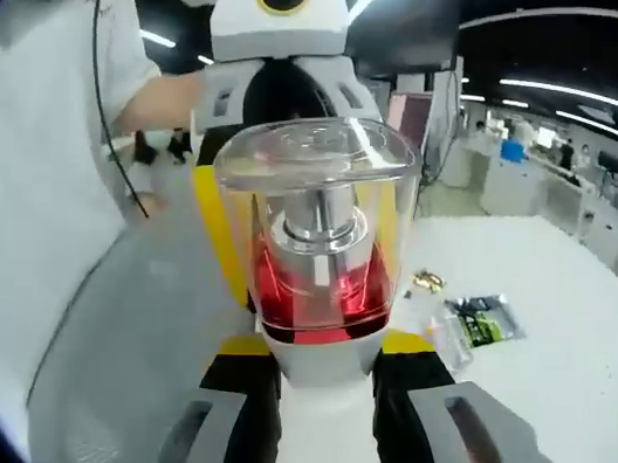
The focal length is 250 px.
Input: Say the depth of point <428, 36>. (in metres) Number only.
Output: 0.40
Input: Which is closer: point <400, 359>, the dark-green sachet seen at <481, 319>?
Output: point <400, 359>
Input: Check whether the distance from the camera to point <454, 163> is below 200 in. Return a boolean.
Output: true
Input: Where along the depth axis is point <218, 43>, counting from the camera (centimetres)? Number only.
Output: 10
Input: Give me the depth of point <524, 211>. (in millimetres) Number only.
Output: 1787
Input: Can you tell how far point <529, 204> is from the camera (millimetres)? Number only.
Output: 1712
